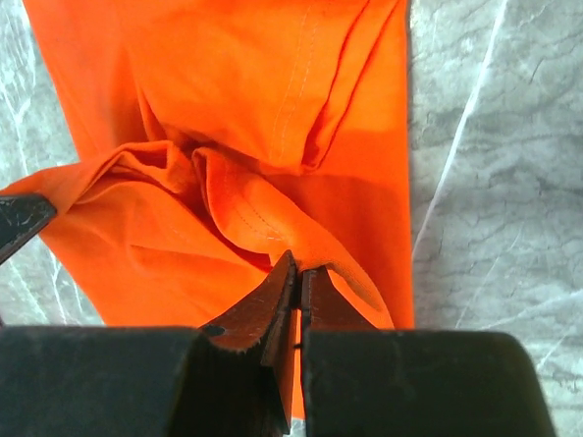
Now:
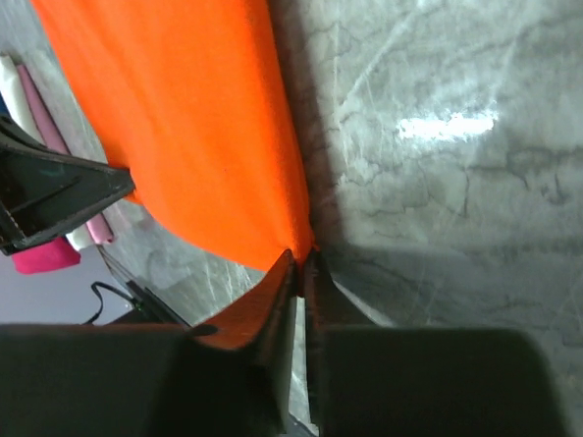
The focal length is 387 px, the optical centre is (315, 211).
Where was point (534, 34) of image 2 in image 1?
[570, 338]
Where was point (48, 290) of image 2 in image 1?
out of view
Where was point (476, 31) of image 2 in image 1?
[545, 330]
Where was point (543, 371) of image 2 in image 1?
on the gripper
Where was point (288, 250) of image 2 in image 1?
on the gripper
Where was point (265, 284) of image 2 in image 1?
on the gripper
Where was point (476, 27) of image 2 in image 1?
[545, 329]
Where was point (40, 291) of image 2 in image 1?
out of view
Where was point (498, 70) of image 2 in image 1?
[553, 344]
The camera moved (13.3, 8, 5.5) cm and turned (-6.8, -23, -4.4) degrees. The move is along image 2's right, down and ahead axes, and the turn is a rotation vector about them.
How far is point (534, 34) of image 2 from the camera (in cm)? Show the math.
In image 1: (570, 338)
Lens distortion: small
Corrected for the turn = (570, 338) rotated by (6.8, 23, 4.4) degrees = (856, 370)
Disparity in y = 370 - 34 = 336 px
Pixels from centre = 370 - 211 = 159 px
Depth = (focal length * move down - pixels from centre * move ahead) / disparity = (387 * 8 - 159 * 5.5) / 336 = (3096 - 874.5) / 336 = 2221.5 / 336 = 6.6 cm
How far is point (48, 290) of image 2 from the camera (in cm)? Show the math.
In image 1: out of view, so can't triangulate
Depth by eye ≈ 69.7 cm
